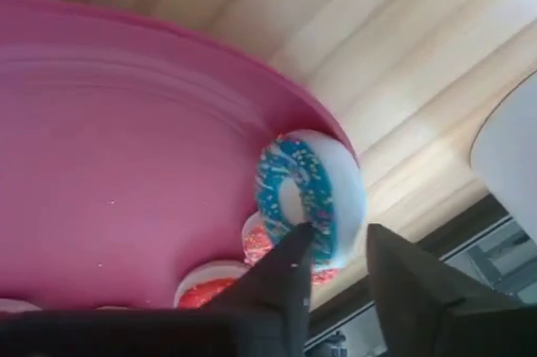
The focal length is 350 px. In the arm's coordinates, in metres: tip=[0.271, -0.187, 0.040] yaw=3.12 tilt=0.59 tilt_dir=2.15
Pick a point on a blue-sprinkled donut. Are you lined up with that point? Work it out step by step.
Blue-sprinkled donut: pixel (299, 196)
Going straight down, the gripper lands at: (344, 239)
Offset right in the image ≈ -0.009 m
Offset up in the image ≈ 0.008 m
Image right, in the arm's axes = (cos(yaw), sin(yaw)) = (cos(3.12), sin(3.12)) = (-1.000, 0.022)
Image up, in the arm's axes = (-sin(yaw), cos(yaw)) = (-0.022, -1.000)
Move = offset right × image right + offset up × image up = -0.009 × (-1.000, 0.022) + 0.008 × (-0.022, -1.000) = (0.009, -0.008) m
Target = tip + move = (0.271, -0.187) + (0.009, -0.008) = (0.280, -0.195) m
Length of the move = √(0.009² + (-0.008)²) = 0.012 m
Lined up (within 0.02 m)? 0.012 < 0.02, so yes
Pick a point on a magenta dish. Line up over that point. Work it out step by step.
Magenta dish: pixel (100, 155)
Going straight down, the gripper lands at: (344, 239)
Offset right in the image ≈ -0.064 m
Offset up in the image ≈ 0.019 m
Image right, in the arm's axes = (cos(yaw), sin(yaw)) = (cos(3.12), sin(3.12)) = (-1.000, 0.022)
Image up, in the arm's axes = (-sin(yaw), cos(yaw)) = (-0.022, -1.000)
Move = offset right × image right + offset up × image up = -0.064 × (-1.000, 0.022) + 0.019 × (-0.022, -1.000) = (0.064, -0.020) m
Target = tip + move = (0.271, -0.187) + (0.064, -0.020) = (0.335, -0.207) m
Length of the move = √(0.064² + (-0.020)²) = 0.067 m
Lined up already (within 0.02 m)? 0.067 ≥ 0.02, so no
